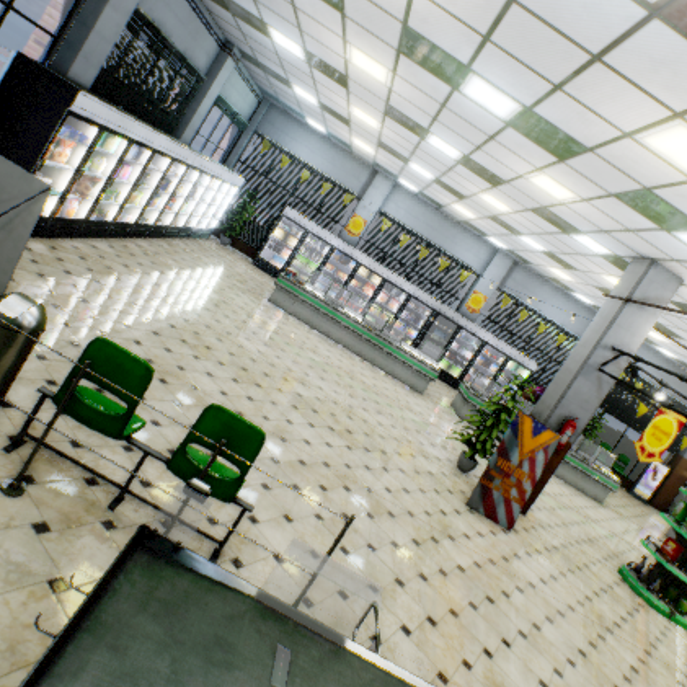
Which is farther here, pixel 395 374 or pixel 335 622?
pixel 395 374

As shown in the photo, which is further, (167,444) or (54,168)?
(54,168)

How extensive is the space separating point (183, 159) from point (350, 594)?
31.7ft

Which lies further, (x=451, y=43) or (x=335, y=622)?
(x=451, y=43)

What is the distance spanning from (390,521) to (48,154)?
6.77 metres

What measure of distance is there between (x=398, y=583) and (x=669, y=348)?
15074 mm

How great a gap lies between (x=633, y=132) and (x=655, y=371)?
665 inches

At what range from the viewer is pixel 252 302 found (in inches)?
491

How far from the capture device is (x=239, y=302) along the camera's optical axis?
11740 millimetres

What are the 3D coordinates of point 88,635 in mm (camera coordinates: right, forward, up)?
(-866, 1971, -988)

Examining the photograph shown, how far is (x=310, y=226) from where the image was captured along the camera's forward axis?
56.5 ft

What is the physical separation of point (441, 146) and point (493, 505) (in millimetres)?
6546

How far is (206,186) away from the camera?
13.8 m

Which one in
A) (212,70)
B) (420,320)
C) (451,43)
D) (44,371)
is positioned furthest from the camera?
(420,320)

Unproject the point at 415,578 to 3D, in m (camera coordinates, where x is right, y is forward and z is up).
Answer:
(0.75, 5.51, -2.33)

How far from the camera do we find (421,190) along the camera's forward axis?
52.5 feet

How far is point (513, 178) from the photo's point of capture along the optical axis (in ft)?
29.4

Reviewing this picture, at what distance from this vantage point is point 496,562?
703 cm

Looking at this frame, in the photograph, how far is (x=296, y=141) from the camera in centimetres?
1778

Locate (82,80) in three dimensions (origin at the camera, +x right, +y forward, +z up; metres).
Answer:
(-4.14, 8.21, 4.23)

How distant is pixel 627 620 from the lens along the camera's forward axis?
25.5 feet

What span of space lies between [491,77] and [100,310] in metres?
5.72

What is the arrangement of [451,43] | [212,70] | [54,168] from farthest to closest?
[212,70]
[54,168]
[451,43]
